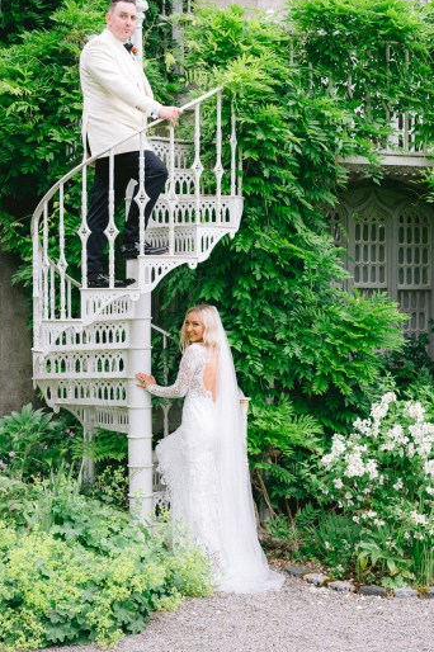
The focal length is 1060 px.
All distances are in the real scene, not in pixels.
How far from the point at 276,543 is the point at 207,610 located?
1.73 m

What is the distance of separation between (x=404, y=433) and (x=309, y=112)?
9.04 feet

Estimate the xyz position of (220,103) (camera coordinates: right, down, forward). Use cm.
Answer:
(2, -171, 815)

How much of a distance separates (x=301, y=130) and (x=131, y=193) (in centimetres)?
151

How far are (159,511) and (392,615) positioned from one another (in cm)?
222

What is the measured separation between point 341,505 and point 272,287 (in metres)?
1.88

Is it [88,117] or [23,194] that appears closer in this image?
[88,117]

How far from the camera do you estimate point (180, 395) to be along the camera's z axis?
7.98m

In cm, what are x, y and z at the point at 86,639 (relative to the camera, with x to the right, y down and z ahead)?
(-77, 186, 629)

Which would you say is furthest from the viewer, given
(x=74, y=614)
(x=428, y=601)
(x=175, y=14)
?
(x=175, y=14)

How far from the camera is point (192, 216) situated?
28.0 ft

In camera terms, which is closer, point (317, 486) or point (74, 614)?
point (74, 614)

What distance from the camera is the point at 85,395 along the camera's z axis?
8488 millimetres

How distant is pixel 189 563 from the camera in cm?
722

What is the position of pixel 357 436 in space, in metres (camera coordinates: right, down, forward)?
(1.08, 0.85, 8.16)

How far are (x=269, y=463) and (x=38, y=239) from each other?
264 centimetres

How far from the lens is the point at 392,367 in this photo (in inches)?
404

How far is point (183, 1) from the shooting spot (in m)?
10.5

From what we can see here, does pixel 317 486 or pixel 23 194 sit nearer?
pixel 317 486

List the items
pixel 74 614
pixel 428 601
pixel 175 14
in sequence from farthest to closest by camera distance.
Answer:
pixel 175 14
pixel 428 601
pixel 74 614

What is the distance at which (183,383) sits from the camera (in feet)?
26.1

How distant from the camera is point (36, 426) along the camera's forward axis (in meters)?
9.37

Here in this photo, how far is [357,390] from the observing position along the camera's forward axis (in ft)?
29.8
